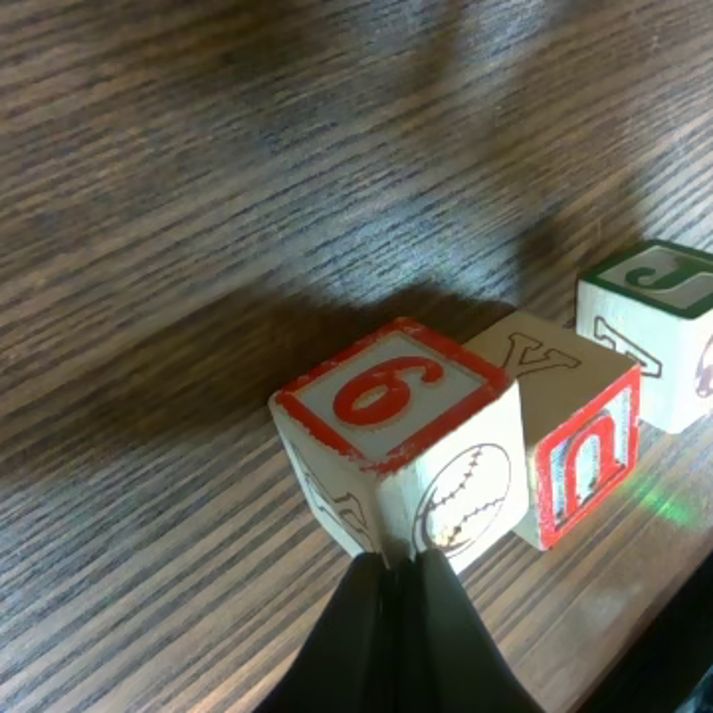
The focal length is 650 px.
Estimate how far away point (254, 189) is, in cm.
8.9
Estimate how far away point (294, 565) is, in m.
0.123
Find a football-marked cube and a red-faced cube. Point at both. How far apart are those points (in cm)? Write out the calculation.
Football-marked cube: pixel (668, 296), depth ≈ 13.4 cm
Red-faced cube: pixel (575, 377), depth ≈ 11.5 cm
Offset in the image plane ≈ 3.0 cm
Depth offset = 13.4 − 11.5 = 1.9 cm
Distance = √(offset in the image plane² + depth offset²) = √(3.0² + 1.9²) = 3.6 cm
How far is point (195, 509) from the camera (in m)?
0.104
